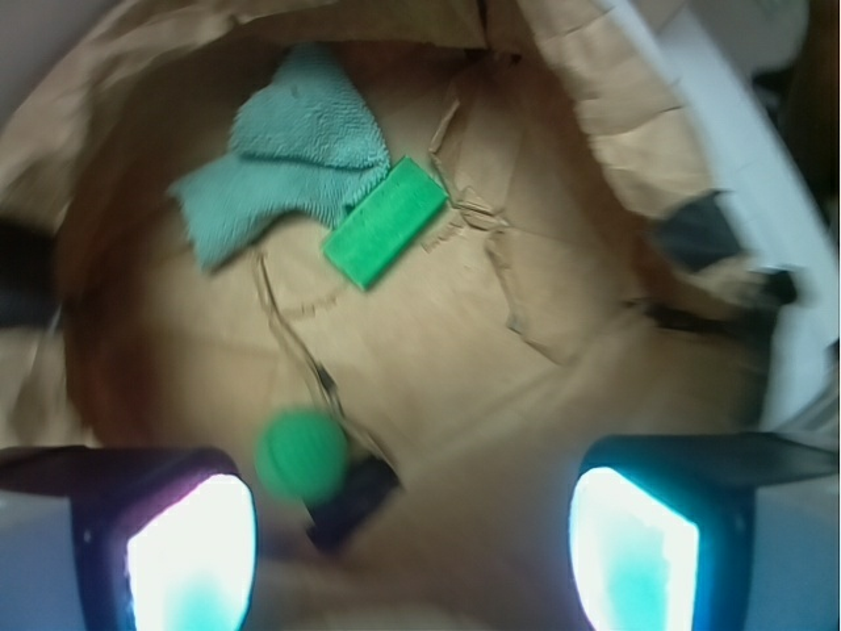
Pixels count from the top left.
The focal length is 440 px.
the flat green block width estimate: 0.03 m.
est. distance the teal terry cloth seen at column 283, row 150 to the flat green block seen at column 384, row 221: 0.05 m.
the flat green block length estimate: 0.06 m.
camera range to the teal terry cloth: 0.19 m.
